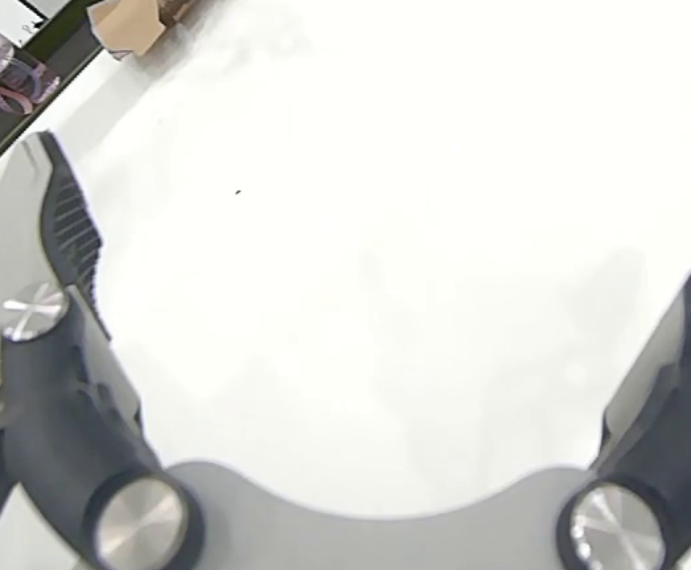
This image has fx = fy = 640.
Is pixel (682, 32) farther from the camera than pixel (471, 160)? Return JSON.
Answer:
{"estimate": false}
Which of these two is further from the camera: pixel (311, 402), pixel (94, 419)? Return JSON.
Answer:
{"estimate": "pixel (311, 402)"}
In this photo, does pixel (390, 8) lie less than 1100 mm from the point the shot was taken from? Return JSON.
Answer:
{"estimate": true}
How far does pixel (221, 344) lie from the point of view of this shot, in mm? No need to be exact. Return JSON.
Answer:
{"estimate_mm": 438}
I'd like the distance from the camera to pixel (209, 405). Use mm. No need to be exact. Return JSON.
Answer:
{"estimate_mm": 427}
